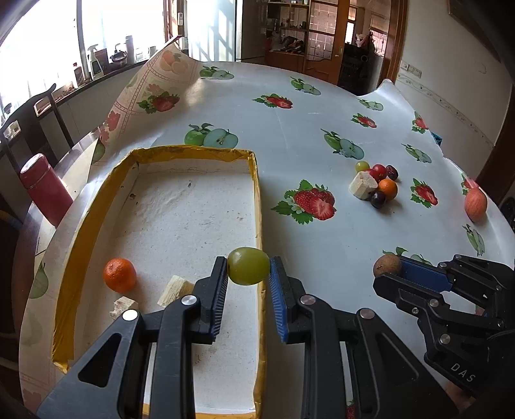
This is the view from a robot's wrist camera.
Suppose the right side of the image were blacked out. Would the part of the yellow-rimmed tray at (172, 208) be hidden?

no

Imagine arms parked at each side of the frame. Which arm, right or left, would need to stretch less to reach the yellow-rimmed tray at (172, 208)?

left

